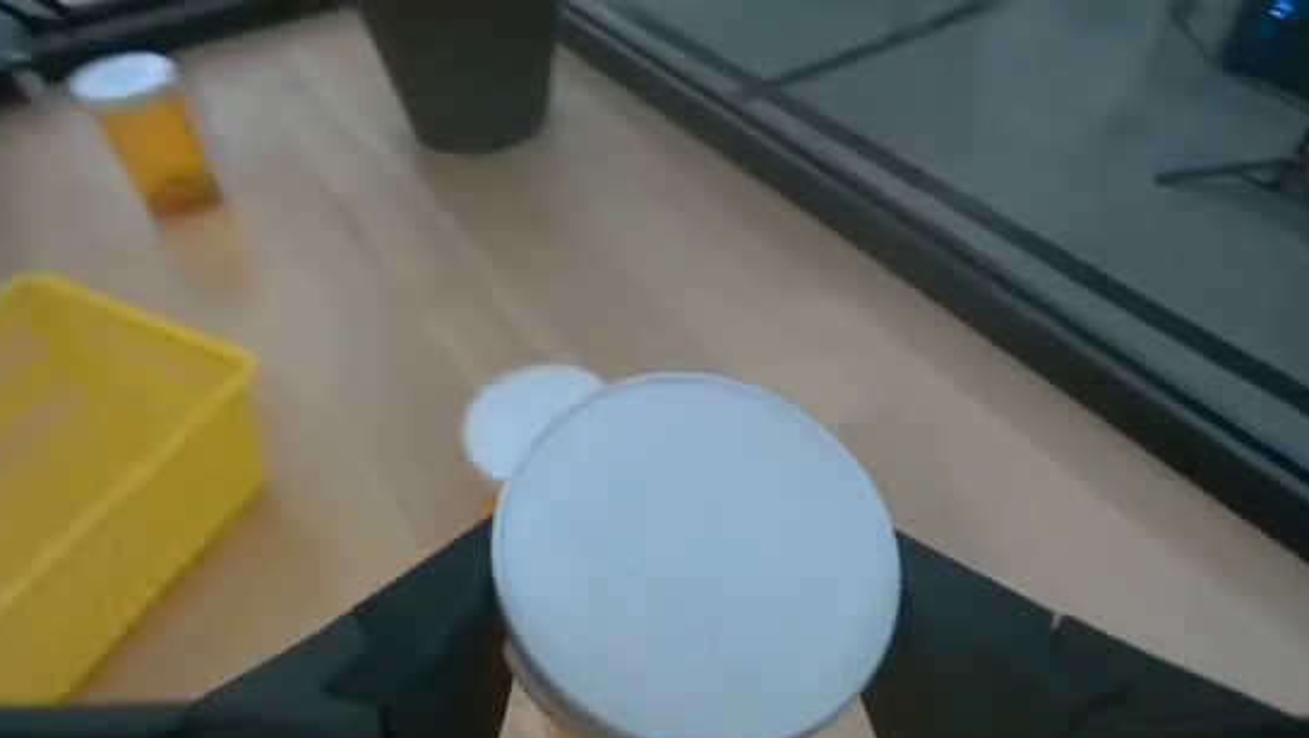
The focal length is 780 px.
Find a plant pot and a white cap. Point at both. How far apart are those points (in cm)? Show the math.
Plant pot: at (467, 49), depth ≈ 38.4 cm
White cap: at (695, 563), depth ≈ 8.8 cm
Difference in the image plane ≈ 21.8 cm
Depth difference = 38.4 - 8.8 = 29.6 cm
Straight-line distance = √(difference in the image plane² + depth difference²) = √(21.8² + 29.6²) = 36.8 cm
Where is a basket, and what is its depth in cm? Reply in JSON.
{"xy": [49, 445], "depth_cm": 29.5}
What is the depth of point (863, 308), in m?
0.352
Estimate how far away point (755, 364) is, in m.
0.331
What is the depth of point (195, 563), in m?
0.273
